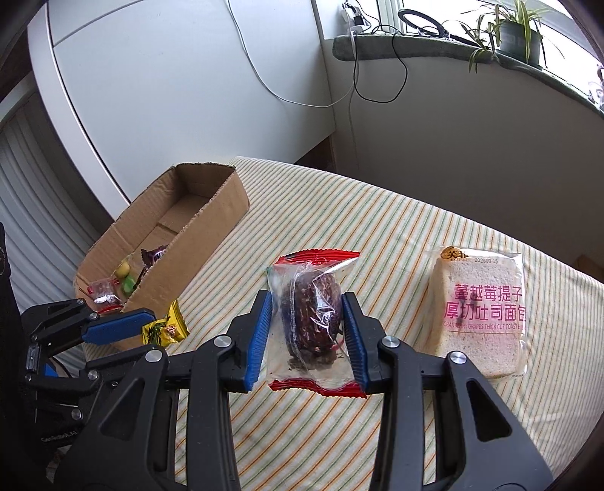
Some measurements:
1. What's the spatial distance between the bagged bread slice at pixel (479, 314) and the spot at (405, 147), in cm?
55.2
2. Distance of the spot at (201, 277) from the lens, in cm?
24.2
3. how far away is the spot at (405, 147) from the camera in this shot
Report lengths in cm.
56.0
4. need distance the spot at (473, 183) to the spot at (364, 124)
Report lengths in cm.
34.8
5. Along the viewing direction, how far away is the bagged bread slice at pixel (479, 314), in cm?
12.5
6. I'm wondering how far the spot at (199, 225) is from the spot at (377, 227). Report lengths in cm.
18.7
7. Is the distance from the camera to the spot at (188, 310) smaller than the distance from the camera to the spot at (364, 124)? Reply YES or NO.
YES
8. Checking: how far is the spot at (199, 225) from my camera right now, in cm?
22.6
